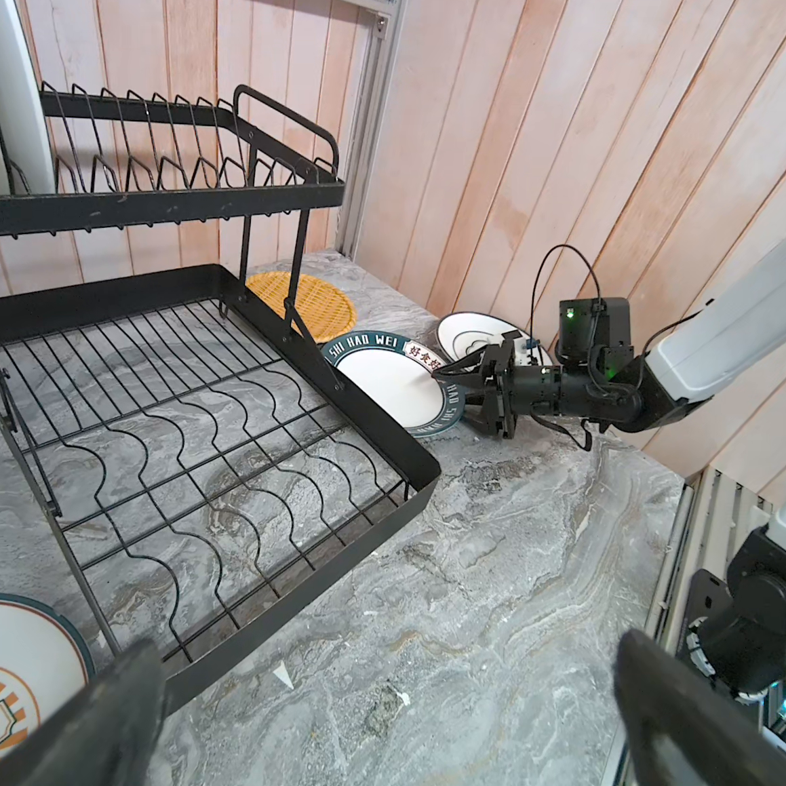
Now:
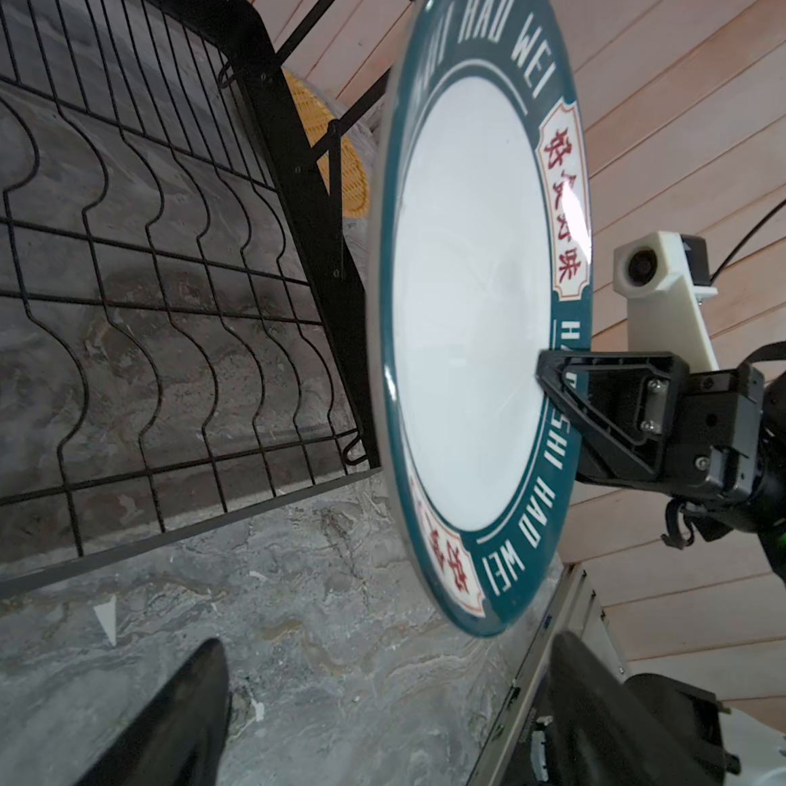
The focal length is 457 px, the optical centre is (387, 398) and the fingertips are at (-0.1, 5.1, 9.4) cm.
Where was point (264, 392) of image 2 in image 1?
[322, 495]
